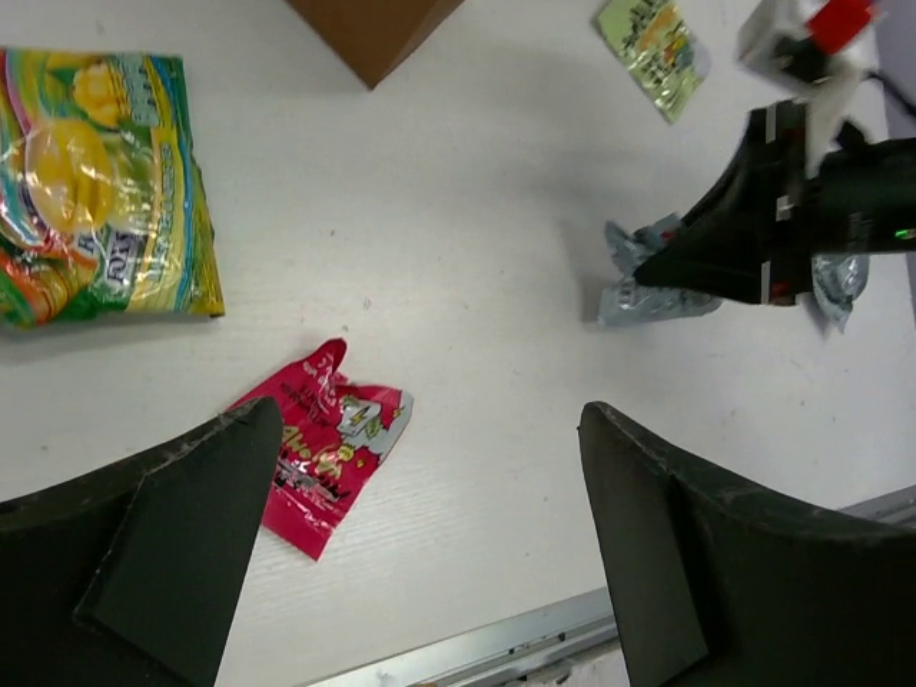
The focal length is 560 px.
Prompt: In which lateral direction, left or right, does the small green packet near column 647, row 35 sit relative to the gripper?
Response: Confirmed: right.

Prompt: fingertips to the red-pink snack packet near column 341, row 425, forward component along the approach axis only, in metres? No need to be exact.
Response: 0.08 metres from the fingertips.

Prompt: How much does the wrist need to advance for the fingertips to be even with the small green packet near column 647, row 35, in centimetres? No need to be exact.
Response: Roughly 40 centimetres.

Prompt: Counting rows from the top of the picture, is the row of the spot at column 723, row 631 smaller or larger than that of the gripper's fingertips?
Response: The row number is larger for the spot at column 723, row 631.

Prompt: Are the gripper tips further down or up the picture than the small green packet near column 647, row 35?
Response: The gripper tips are further down in the picture.

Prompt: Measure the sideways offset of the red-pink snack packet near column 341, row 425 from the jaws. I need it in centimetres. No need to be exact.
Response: Probably 5 centimetres left.

